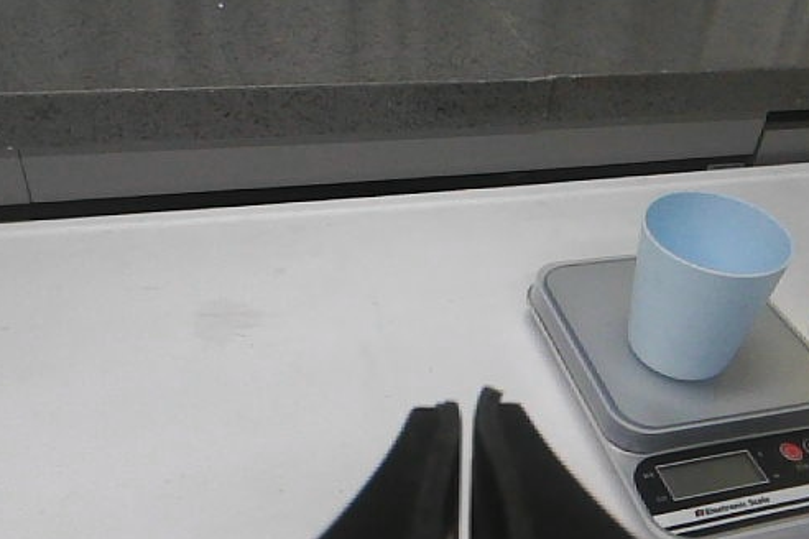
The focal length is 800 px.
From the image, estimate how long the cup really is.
100 millimetres
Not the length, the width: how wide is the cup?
64 millimetres
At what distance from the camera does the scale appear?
422 millimetres
